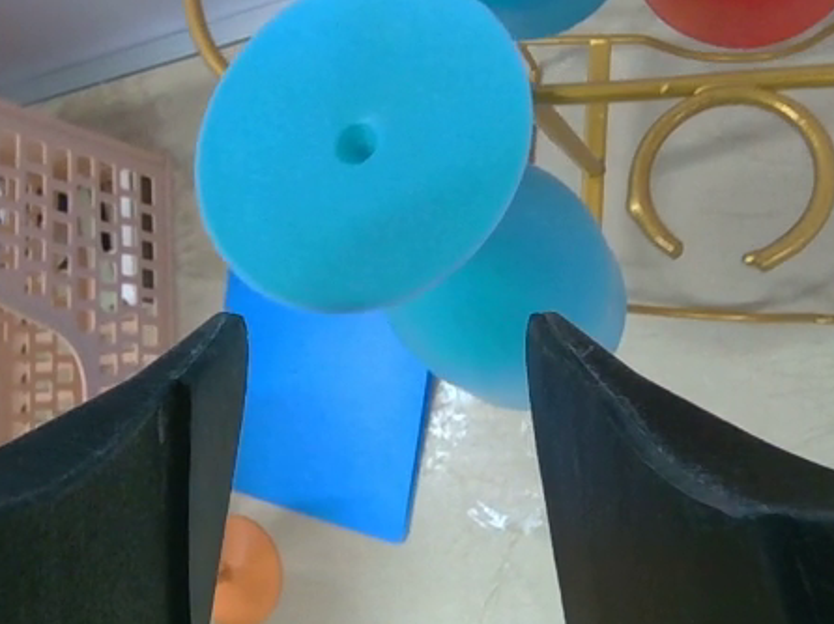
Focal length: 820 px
**So in this shot, is the gold rack near (728, 92) right or left of the blue board near (337, 382)?**
right

**If the gold rack near (728, 92) stays put, does the blue board near (337, 382) need a nudge closer to the camera or farther from the camera to meet it?**
closer

**To be placed on the gold rack near (728, 92), does the blue board near (337, 382) have to go down or up in the frame?**
up

